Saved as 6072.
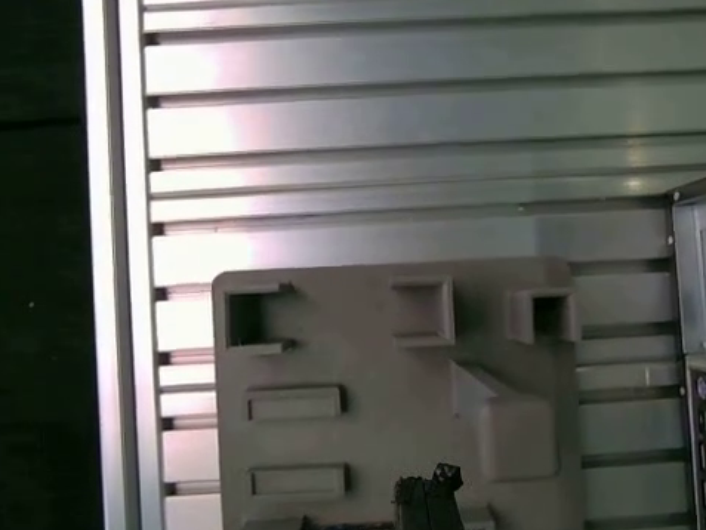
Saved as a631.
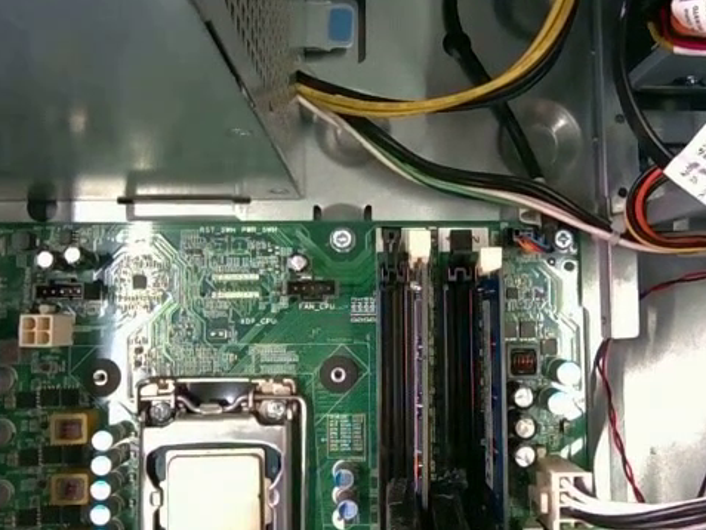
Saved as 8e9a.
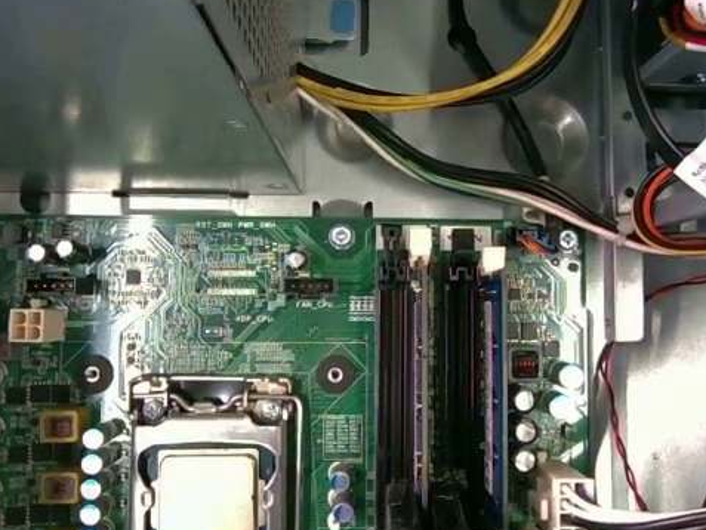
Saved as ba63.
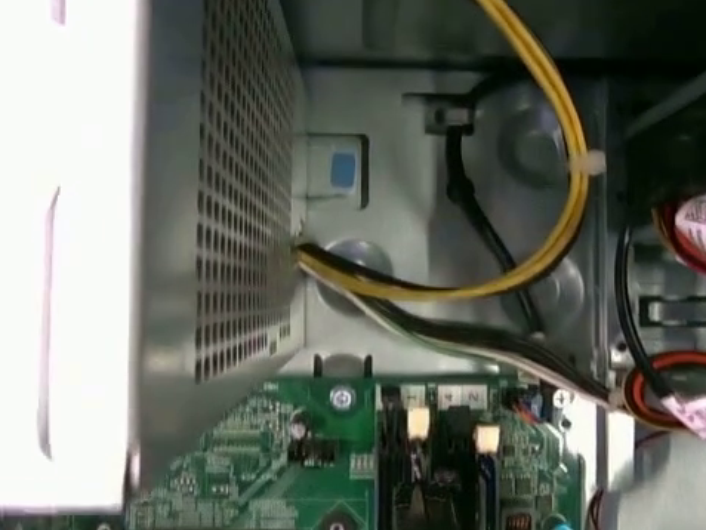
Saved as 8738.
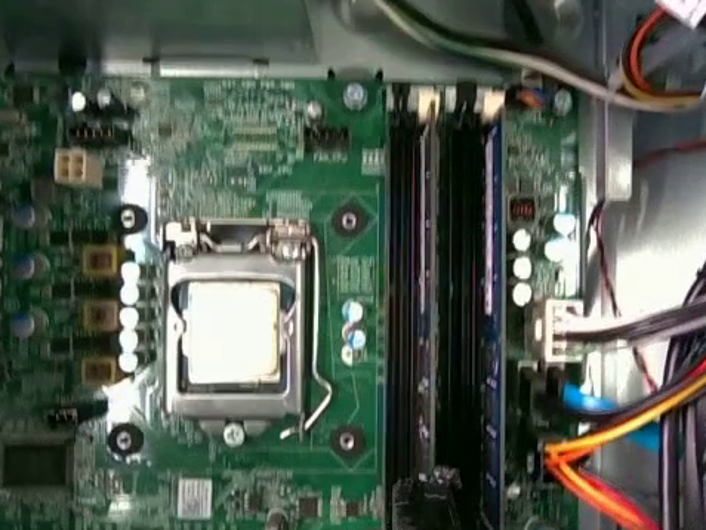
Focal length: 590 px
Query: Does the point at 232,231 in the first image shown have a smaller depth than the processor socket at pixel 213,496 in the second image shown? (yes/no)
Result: no
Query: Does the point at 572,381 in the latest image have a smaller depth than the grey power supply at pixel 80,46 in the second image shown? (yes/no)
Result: no
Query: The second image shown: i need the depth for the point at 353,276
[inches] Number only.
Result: 7.5
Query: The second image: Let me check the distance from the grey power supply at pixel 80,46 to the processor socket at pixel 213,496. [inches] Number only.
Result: 5.5
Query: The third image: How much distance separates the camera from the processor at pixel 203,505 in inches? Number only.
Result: 6.9
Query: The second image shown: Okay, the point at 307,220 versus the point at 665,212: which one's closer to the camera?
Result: point at 665,212
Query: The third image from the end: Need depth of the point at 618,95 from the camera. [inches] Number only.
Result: 7.7
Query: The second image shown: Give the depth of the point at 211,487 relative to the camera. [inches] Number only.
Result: 7.1
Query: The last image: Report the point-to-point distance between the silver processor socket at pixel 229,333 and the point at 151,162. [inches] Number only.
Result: 2.6
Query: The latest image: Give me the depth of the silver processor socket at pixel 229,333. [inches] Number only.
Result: 7.7
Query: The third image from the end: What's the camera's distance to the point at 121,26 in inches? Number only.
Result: 3.1
